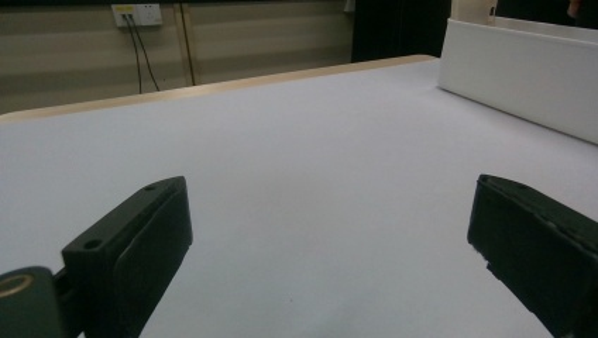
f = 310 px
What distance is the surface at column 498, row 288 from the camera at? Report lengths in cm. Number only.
18.1

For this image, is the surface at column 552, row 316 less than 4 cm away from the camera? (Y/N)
N

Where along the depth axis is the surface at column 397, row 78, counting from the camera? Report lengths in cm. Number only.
48.9

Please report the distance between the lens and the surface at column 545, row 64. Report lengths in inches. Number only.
13.1

